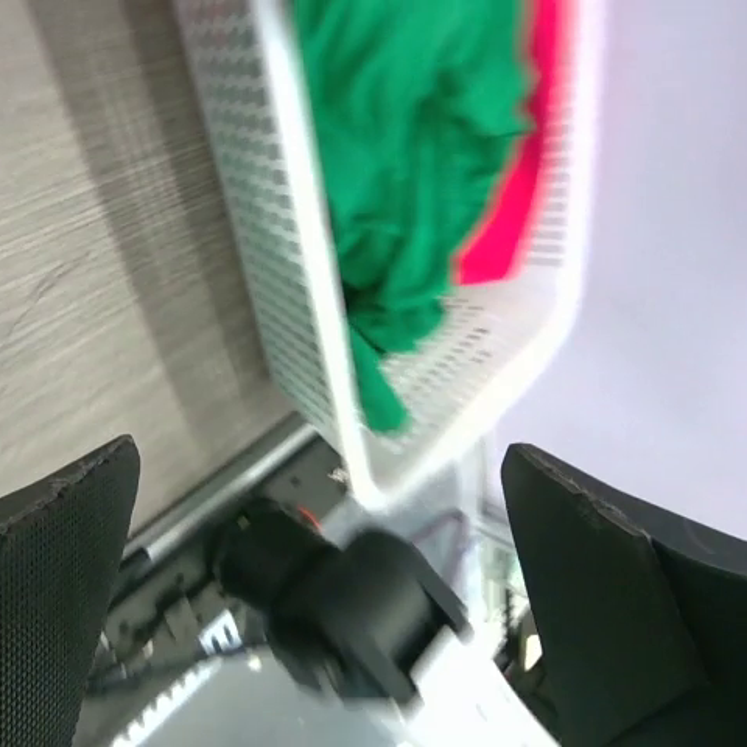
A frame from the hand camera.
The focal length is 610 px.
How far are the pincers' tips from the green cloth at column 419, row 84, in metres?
0.226 m.

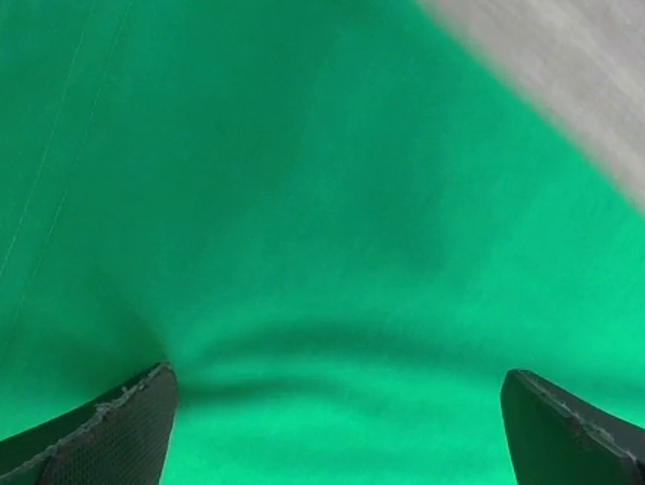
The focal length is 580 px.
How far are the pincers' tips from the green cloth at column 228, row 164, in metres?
0.059 m.

